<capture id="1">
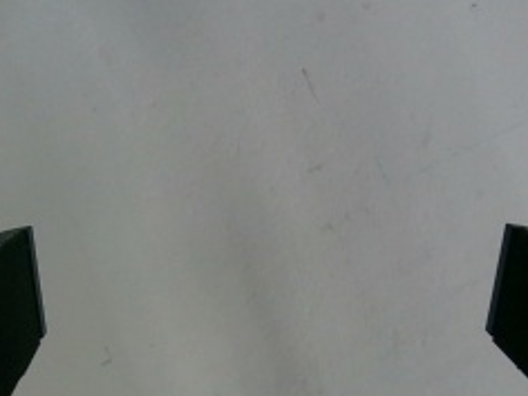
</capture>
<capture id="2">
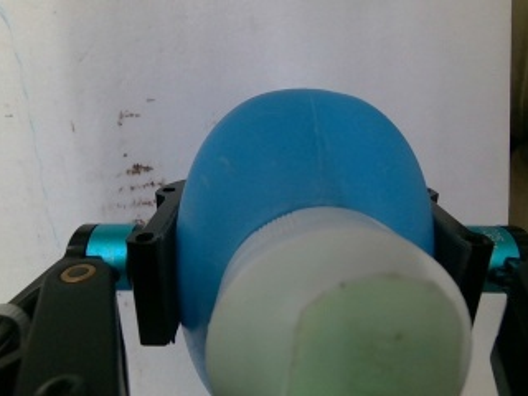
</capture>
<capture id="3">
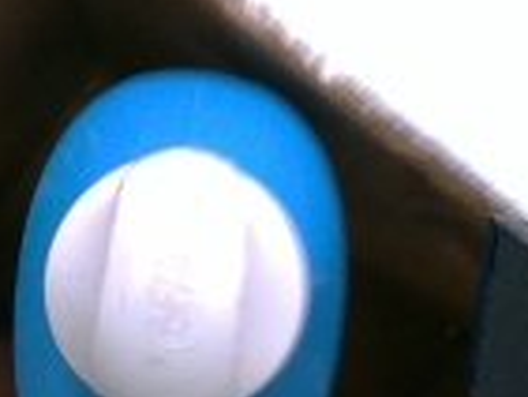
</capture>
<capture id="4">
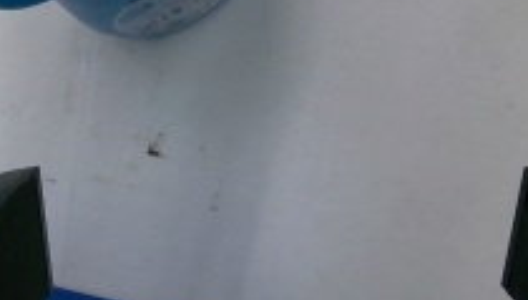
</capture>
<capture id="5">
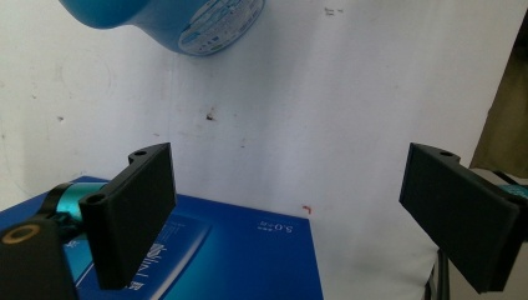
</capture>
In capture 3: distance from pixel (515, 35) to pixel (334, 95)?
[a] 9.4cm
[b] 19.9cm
[b] 19.9cm
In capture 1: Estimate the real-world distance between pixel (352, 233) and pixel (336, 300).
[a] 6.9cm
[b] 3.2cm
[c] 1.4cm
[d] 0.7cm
[b] 3.2cm
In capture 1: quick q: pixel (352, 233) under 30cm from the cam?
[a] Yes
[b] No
[a] Yes
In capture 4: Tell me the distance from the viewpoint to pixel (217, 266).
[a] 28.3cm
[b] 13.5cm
[a] 28.3cm
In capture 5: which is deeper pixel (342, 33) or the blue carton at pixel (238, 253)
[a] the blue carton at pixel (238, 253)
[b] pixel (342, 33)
[b] pixel (342, 33)
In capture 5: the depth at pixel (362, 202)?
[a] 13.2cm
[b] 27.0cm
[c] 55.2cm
[b] 27.0cm
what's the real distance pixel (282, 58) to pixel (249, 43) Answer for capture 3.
0.8cm
